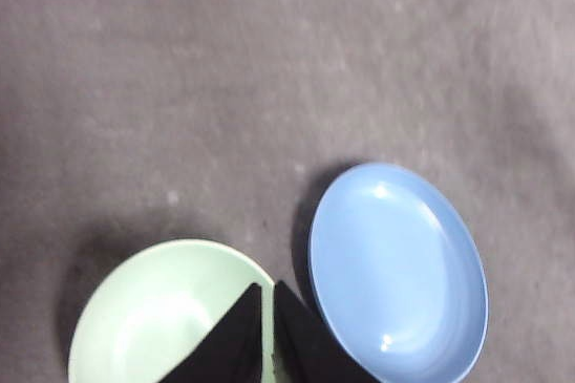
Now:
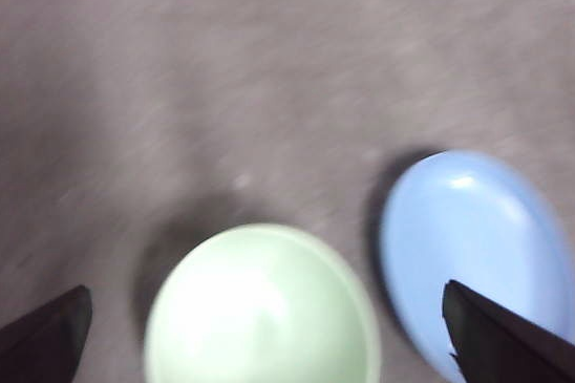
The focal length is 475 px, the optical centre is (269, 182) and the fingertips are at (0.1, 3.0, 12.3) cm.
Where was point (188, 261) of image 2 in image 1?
[112, 278]
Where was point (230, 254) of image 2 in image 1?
[156, 270]
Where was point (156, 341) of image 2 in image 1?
[79, 362]
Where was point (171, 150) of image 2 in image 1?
[100, 167]
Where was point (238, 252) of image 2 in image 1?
[165, 267]
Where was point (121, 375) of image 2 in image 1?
out of view
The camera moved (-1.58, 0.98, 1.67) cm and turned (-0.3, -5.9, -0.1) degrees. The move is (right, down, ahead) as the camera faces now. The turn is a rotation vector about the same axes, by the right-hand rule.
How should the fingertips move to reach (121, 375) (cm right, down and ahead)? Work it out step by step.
Match in image 1: out of view, so can't triangulate
Depth: about 28.2 cm
Right of the camera = (x - centre x) * depth / focal length = (121 - 269) * 28.2 / 475 = -8.8 cm
Down from the camera = (y - centre y) * depth / focal length = (375 - 182) * 28.2 / 475 = 11.5 cm
Offset = (right, down, depth) - fingertips = (-8.8, 11.5, 28.2) - (0.1, 3.0, 12.3) = (-8.9, 8.5, 15.9) cm
Between the fingers? no
